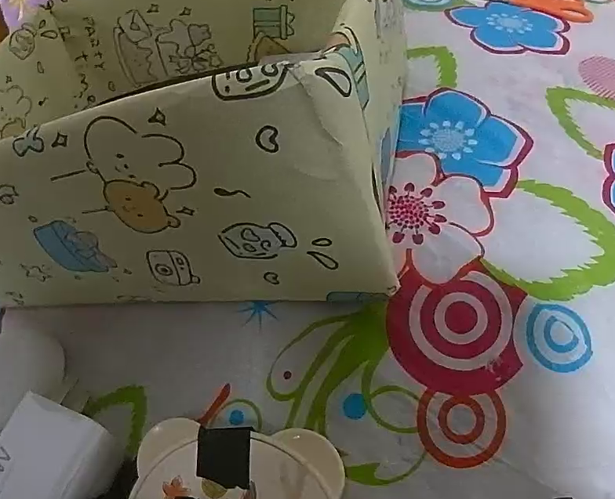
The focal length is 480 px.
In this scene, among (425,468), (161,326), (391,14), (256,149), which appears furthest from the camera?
(161,326)

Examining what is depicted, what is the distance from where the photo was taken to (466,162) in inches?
8.22

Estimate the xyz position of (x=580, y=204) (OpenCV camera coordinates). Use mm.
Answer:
(115, -25, 185)

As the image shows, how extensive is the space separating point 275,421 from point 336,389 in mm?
23

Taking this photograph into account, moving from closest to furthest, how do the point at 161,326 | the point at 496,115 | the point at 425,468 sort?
the point at 425,468, the point at 161,326, the point at 496,115

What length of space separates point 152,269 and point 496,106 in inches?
7.19

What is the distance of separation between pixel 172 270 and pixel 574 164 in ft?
0.586

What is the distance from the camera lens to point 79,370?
187mm

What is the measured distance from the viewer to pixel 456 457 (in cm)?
13.6

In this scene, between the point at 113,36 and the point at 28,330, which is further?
the point at 113,36

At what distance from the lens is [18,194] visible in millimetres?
135

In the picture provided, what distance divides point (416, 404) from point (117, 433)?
11.3cm

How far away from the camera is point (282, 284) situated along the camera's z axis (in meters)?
0.162

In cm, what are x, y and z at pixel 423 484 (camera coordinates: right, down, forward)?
(3.5, 7.2, 13.3)

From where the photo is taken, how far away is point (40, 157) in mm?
121

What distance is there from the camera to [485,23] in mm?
288

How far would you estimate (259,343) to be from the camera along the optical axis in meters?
0.175

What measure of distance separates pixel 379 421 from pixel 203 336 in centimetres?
7.5

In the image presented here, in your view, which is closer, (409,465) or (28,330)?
(409,465)

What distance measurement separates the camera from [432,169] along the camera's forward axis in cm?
20.9

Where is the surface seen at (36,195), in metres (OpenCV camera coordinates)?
(-0.084, -0.022, 0.135)

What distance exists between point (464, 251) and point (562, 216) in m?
0.048

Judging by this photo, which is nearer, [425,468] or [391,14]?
[425,468]
